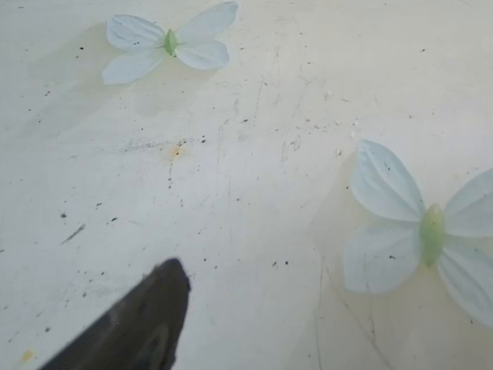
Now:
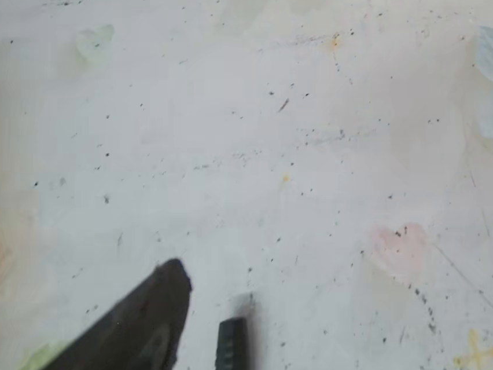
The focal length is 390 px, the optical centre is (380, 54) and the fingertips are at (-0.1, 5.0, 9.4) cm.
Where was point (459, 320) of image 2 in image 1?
out of view
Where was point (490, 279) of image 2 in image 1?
out of view
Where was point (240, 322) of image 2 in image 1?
out of view
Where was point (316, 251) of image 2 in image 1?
out of view
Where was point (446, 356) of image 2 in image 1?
out of view
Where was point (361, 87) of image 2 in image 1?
[194, 211]
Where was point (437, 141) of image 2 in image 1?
[279, 295]
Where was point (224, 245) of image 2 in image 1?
out of view
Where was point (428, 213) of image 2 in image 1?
out of view
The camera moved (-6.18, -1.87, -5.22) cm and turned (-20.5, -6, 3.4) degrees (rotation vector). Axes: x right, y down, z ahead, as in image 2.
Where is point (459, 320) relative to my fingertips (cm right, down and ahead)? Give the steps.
In image 1: out of view, so can't triangulate
Estimated depth ≈ 22.1 cm
Right of the camera ≈ 4.5 cm
Down from the camera ≈ 14.0 cm
Offset = (right, down, depth) - fingertips = (4.5, 14.0, 22.1) - (-0.1, 5.0, 9.4) = (4.6, 9.0, 12.7) cm
Between the fingers? no
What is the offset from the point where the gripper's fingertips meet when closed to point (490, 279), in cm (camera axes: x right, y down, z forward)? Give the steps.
In image 1: out of view, so can't triangulate
Estimated depth ≈ 22.9 cm
Right of the camera ≈ 6.5 cm
Down from the camera ≈ 12.3 cm
Offset = (right, down, depth) - fingertips = (6.5, 12.3, 22.9) - (-0.1, 5.0, 9.4) = (6.6, 7.3, 13.5) cm
Between the fingers? no
